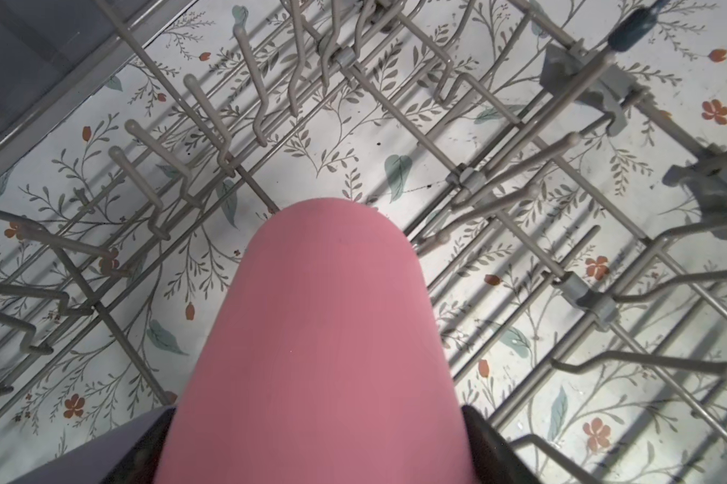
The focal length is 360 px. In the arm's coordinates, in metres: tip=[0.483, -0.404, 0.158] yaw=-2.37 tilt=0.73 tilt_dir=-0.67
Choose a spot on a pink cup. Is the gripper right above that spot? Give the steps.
Pink cup: at (320, 290)
Where the gripper would land: (338, 367)
Offset right in the picture ≈ 0.002 m
Offset up in the picture ≈ 0.033 m
Picture right, in the arm's axes = (cos(yaw), sin(yaw)) = (cos(-2.37), sin(-2.37)) = (-0.717, -0.697)
Picture up, in the arm's axes = (-sin(yaw), cos(yaw)) = (0.697, -0.717)
Move = offset right * picture right + offset up * picture up = 0.002 * (-0.717, -0.697) + 0.033 * (0.697, -0.717) = (0.022, -0.025) m
Target = tip + move = (0.483, -0.404) + (0.022, -0.025) = (0.505, -0.429) m
Distance to move = sqrt(0.022^2 + (-0.025)^2) = 0.033 m
Lined up (within 0.02 m)? 0.033 >= 0.02, so no
